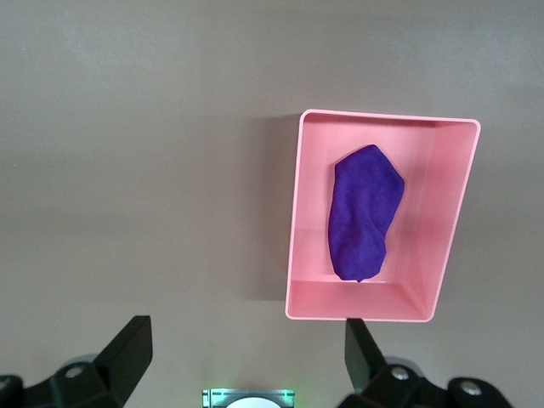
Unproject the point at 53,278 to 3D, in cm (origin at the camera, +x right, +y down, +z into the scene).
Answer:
(-40.3, 13.4, 59.6)

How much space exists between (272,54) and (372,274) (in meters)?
0.395

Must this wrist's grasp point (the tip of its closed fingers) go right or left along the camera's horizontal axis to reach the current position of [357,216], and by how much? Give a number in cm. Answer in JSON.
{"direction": "right", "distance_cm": 14.8}

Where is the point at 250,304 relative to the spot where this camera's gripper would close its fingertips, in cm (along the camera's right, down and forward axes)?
(-3.5, 12.9, 46.2)

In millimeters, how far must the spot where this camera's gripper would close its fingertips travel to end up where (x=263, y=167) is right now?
397

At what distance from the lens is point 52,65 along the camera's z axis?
483 mm

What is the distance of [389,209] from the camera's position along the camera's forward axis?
0.550 metres

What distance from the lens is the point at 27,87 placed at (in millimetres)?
492

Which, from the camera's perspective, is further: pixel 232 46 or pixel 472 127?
pixel 232 46

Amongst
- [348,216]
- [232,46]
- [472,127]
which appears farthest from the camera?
[348,216]

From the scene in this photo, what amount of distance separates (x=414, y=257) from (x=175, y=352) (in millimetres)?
497

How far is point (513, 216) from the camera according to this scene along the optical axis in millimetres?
582

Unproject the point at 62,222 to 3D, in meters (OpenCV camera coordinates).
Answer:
(-0.365, 0.029, 0.562)

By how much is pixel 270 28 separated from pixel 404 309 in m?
0.493

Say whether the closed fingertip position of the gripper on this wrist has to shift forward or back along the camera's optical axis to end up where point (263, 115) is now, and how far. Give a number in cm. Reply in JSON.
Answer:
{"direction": "forward", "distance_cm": 35.0}

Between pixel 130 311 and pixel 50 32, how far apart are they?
480mm

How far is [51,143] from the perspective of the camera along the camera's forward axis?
518 mm

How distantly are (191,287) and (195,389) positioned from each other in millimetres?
251

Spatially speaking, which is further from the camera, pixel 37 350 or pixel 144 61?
pixel 37 350

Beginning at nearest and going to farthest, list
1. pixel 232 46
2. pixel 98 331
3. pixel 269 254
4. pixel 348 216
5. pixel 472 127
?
pixel 472 127, pixel 232 46, pixel 348 216, pixel 269 254, pixel 98 331

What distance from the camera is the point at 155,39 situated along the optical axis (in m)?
0.475

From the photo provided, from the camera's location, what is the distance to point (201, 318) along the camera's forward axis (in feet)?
2.076

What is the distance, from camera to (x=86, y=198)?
21.62 inches

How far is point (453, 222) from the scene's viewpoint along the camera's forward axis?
1.575ft

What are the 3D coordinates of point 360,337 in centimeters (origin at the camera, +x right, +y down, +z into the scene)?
(3.4, 5.2, 12.8)
